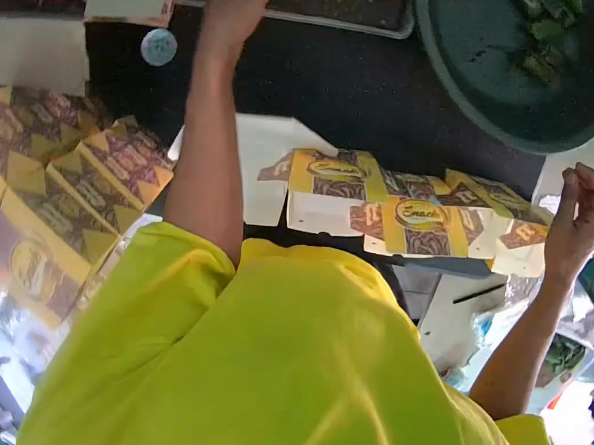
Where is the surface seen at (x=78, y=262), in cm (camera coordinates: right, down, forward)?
(-20.5, 4.0, 28.7)

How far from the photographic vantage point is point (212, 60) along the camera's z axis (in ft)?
0.968

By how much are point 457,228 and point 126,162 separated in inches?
18.12

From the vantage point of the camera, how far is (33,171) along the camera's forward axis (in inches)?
11.81

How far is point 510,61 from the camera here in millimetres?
467

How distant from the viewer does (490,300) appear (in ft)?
2.452

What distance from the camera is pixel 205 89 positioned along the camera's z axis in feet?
0.995

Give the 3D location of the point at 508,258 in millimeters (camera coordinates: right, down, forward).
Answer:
(393, 72, 576)

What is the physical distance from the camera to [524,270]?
23.85 inches

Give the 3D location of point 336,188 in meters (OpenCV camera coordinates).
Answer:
(0.046, -0.040, 0.407)

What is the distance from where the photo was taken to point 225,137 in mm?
328

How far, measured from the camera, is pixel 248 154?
2.320 ft

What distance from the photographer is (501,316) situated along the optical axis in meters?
0.684
